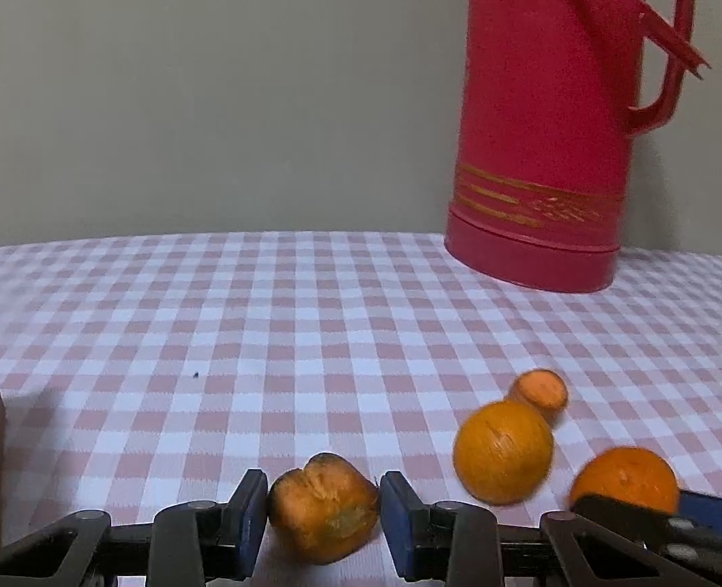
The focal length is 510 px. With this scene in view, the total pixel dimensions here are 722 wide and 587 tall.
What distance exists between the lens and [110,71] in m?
0.401

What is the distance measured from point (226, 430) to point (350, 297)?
0.145 m

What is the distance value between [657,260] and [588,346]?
252mm

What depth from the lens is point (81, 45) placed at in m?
0.386

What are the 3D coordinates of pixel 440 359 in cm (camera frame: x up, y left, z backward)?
(-3.5, -4.3, -27.3)

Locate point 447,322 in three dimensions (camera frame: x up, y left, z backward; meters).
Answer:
(-0.017, -0.053, -0.312)

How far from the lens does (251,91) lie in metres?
0.428

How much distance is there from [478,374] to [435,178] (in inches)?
10.35

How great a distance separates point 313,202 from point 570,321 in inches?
10.22

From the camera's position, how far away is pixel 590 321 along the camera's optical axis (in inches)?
12.89

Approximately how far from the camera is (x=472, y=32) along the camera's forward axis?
13.94 inches

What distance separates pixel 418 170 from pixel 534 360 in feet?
0.828

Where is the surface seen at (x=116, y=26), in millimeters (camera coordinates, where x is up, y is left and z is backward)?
(255, 216, -385)

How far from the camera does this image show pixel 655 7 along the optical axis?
0.413 metres

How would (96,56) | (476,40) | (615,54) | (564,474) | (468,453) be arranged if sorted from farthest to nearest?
(96,56)
(476,40)
(615,54)
(564,474)
(468,453)

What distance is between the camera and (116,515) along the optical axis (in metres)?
0.159

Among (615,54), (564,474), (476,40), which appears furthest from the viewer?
(476,40)

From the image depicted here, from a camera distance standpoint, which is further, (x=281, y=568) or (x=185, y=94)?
(x=185, y=94)

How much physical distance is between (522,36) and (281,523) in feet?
1.094

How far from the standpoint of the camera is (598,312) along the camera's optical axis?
34.2cm

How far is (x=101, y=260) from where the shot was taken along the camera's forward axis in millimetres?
377

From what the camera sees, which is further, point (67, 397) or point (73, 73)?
point (73, 73)

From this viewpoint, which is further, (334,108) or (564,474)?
(334,108)
